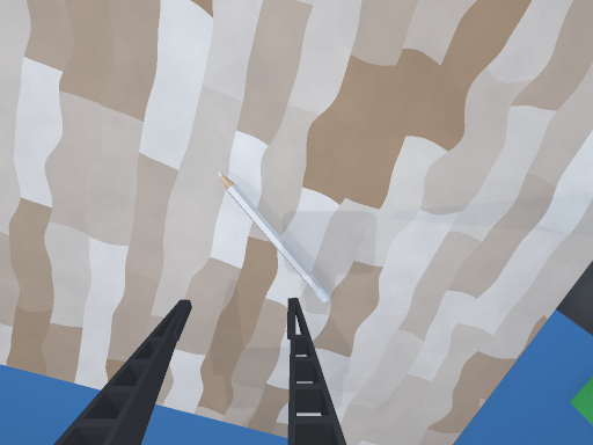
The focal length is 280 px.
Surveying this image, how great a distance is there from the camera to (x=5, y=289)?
248 millimetres

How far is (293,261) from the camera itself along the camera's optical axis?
22.5 cm

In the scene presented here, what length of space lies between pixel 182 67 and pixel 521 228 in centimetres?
27.7

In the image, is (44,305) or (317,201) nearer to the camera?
(317,201)

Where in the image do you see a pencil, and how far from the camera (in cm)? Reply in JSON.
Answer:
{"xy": [275, 238], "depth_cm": 21.9}

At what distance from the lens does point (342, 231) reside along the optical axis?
225mm

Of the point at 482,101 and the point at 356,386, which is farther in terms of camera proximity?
the point at 356,386

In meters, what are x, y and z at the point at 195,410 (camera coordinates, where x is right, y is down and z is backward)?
(-0.104, 0.193, -0.291)

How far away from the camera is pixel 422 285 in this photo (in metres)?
0.240

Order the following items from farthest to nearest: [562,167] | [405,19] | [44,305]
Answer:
1. [44,305]
2. [562,167]
3. [405,19]

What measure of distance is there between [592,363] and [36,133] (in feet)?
6.801

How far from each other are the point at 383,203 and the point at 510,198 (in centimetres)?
9.5

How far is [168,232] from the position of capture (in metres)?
0.228

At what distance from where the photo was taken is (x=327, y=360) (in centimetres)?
26.7

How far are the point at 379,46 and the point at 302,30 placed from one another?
0.050 meters

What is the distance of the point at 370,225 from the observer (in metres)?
0.223

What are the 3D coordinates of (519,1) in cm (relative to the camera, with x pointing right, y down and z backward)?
(13.7, -13.6, -17.5)

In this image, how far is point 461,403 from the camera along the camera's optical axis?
0.282 m
